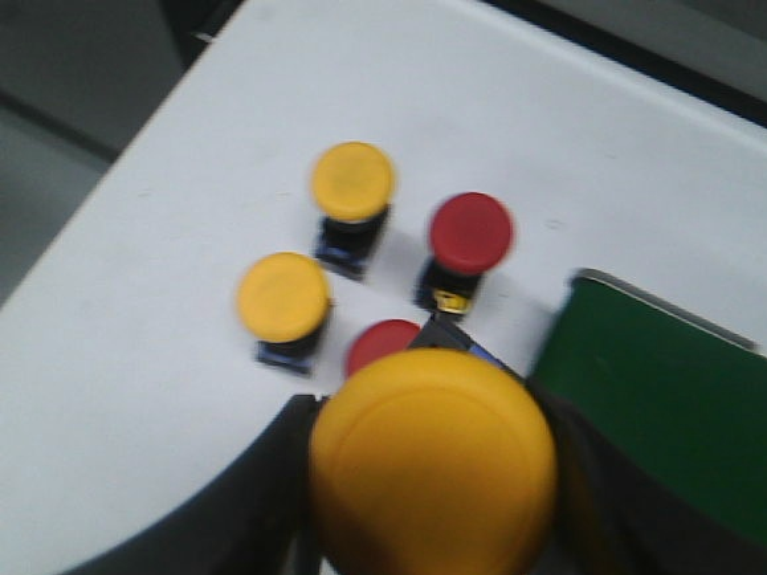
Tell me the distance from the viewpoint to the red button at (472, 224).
Roughly 277 millimeters.
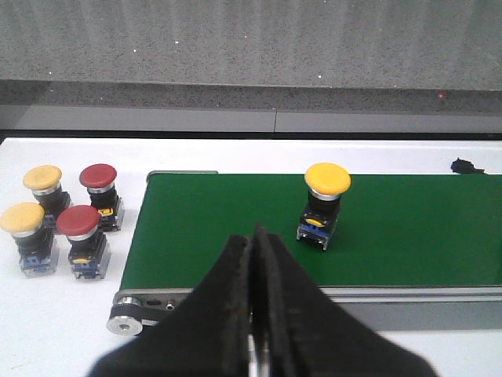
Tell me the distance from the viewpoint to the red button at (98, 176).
Roughly 418 millimeters.
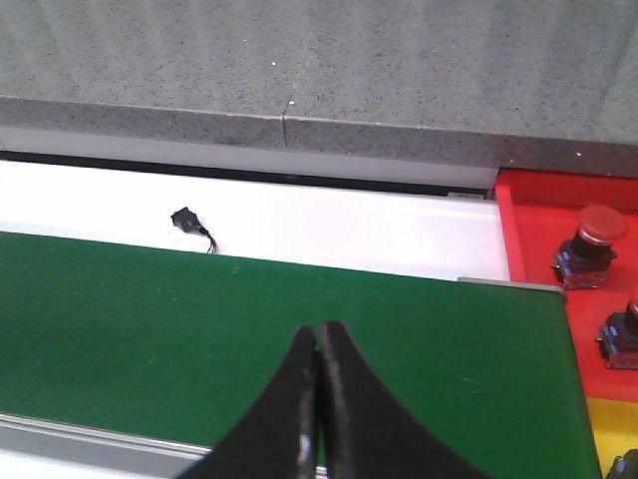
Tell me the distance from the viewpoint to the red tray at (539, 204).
Roughly 524 millimeters.
